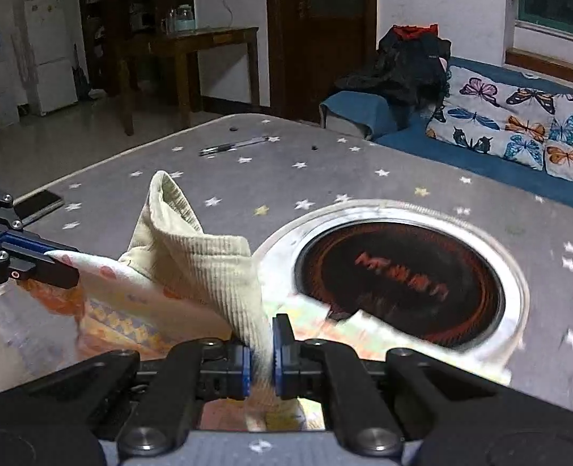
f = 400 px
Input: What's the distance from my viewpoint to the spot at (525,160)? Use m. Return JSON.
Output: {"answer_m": 1.52}
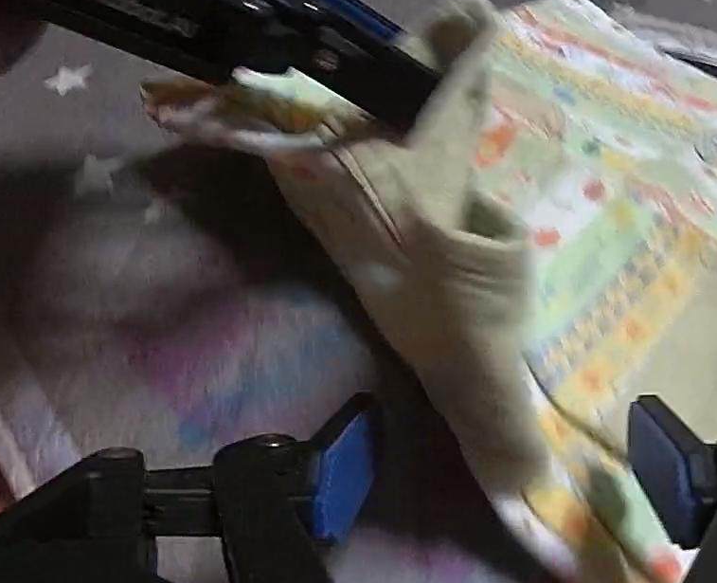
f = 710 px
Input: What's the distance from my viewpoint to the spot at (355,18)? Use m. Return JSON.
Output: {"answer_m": 0.17}
